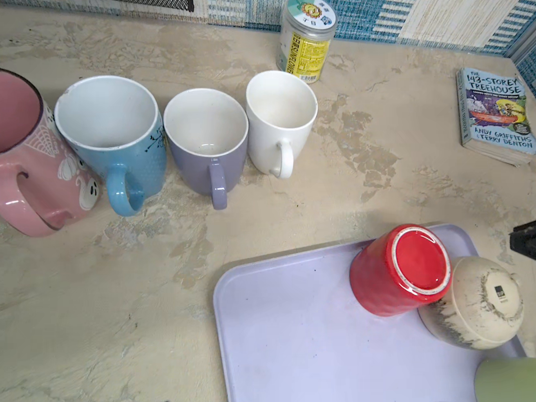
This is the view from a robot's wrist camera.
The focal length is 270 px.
Q: If the image were rotated by four quarter turns, would the beige mug seen at x=478, y=302 sit on the right or left?
A) left B) right
A: B)
Q: From the wrist camera's view, if the gripper slides left, is it moving toward or away from the red mug seen at x=400, y=272?
A) away from B) toward
A: A)
Q: If I add a logo on one half, which half keeps it off the red mug seen at x=400, y=272, right or left?
A) right B) left
A: B)
